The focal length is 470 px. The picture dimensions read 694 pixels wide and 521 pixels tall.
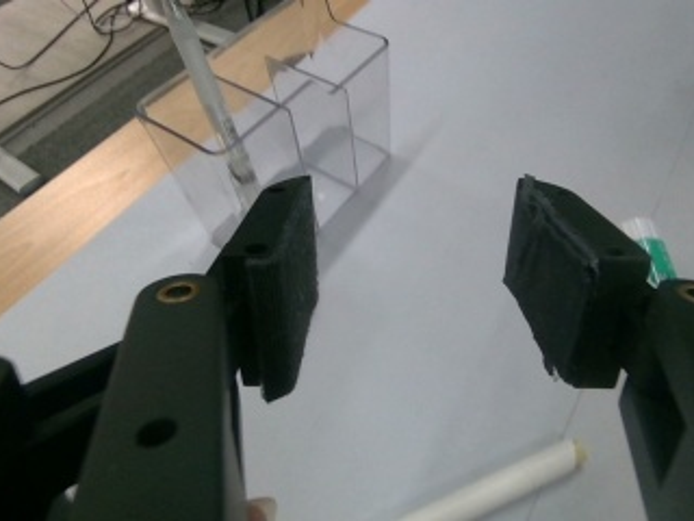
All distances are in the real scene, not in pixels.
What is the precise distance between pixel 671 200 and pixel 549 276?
0.827 feet

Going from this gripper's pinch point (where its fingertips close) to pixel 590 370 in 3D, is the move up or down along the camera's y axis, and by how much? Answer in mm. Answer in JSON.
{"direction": "down", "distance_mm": 26}

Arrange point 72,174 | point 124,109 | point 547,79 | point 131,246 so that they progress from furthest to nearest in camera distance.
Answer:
point 124,109 → point 72,174 → point 547,79 → point 131,246

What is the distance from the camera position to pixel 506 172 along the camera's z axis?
0.310 meters

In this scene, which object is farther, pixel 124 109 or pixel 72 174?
pixel 124 109

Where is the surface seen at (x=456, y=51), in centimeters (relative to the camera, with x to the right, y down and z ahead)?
(9.3, -17.8, 39.3)

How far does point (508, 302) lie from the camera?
256 mm

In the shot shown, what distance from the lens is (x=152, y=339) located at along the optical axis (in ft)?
0.226

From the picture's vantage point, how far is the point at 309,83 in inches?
8.80

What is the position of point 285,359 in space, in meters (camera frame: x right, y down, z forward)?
(-0.012, 0.019, 0.091)

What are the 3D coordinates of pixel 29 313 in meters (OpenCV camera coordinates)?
(-0.187, 0.031, 0.291)

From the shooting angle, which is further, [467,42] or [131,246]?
[467,42]

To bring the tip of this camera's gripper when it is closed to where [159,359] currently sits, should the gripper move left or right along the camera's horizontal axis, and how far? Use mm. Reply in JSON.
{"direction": "left", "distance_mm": 38}

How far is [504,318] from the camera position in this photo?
0.252 meters

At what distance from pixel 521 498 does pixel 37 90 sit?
1.848 m

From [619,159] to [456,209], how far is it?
0.120 meters

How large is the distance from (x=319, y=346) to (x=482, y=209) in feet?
0.439

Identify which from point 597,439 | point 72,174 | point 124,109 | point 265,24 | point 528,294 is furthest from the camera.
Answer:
point 124,109

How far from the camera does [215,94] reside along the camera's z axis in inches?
9.18

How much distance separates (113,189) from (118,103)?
131.5 cm

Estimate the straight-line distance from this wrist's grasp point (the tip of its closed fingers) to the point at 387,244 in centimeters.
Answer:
18.2

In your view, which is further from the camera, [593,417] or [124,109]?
[124,109]

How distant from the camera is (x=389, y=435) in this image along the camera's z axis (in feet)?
0.740

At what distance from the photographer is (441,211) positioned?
0.298 meters

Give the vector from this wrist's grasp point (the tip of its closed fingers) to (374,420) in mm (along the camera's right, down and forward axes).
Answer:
(1, 83, 124)

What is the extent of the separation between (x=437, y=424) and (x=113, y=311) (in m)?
0.196

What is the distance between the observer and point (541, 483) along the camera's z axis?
20.1 centimetres
